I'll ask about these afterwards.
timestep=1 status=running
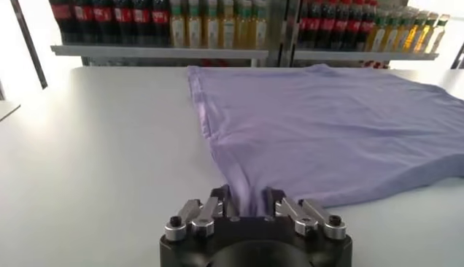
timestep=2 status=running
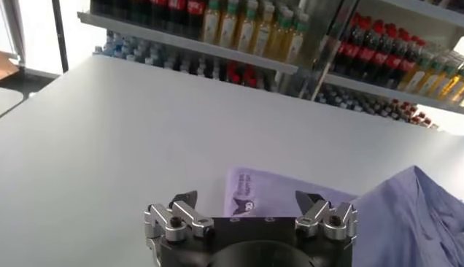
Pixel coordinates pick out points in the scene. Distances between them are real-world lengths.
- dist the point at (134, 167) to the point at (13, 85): 190.6 cm
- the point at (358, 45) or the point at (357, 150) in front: the point at (357, 150)
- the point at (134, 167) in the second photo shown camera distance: 27.5 cm
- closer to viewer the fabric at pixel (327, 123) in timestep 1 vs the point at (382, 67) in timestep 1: the fabric at pixel (327, 123) in timestep 1
